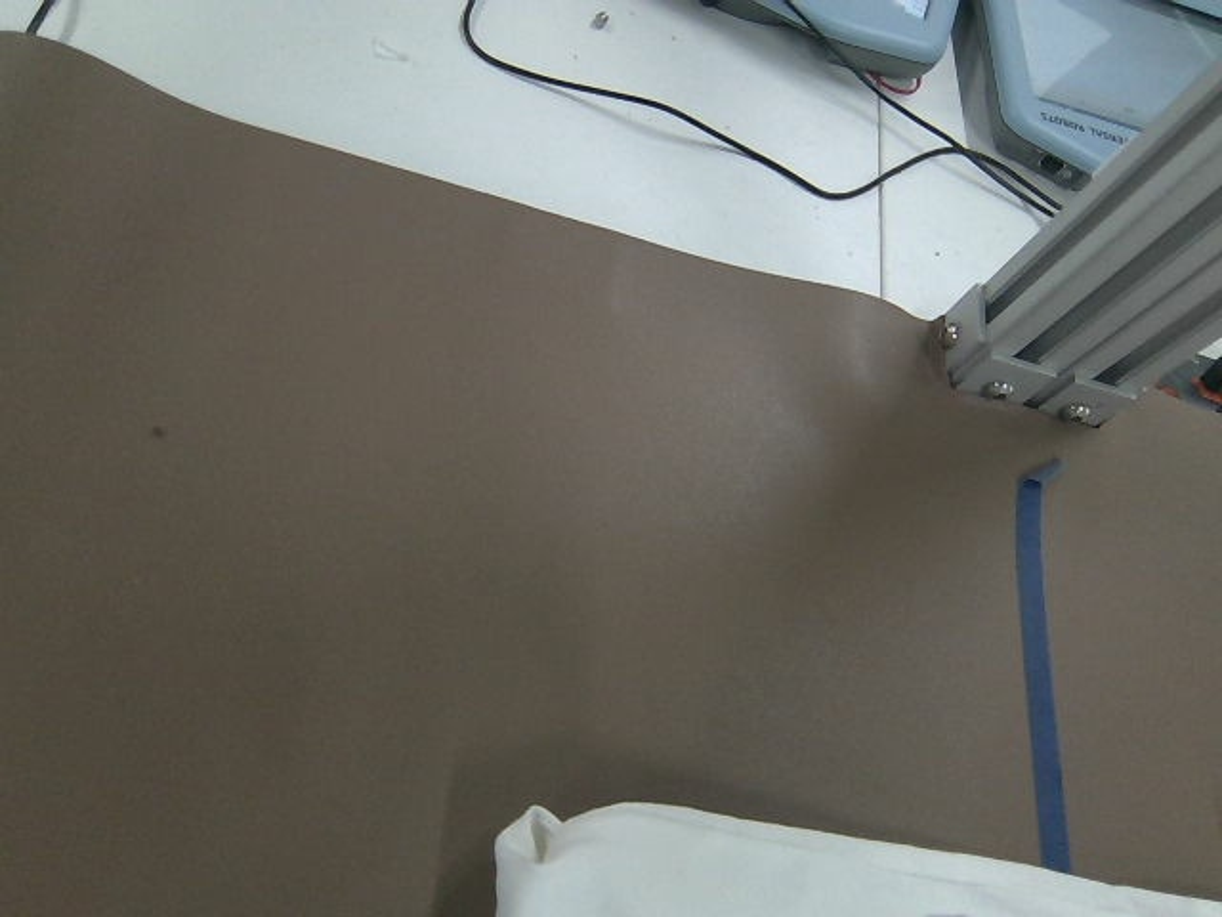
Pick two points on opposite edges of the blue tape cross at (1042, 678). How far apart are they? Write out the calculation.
Actual size ≈ 13.3 cm
Endpoints: (1037, 471), (1047, 866)
Size in the image = √((1047 − 1037)² + (866 − 471)²) = 395 px
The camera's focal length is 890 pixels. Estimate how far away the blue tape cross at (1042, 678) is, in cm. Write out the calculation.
Depth = focal length × actual size ÷ size in the image = 890 × 13.3 ÷ 395 = 30.0 cm
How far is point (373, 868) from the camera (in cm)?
21.1
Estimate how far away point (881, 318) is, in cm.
33.5
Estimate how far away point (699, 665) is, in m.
0.256
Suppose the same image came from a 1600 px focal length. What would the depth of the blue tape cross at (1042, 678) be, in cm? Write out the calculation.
Depth = focal length × actual size ÷ size in the image = 1600 × 13.3 ÷ 395 = 53.9 cm
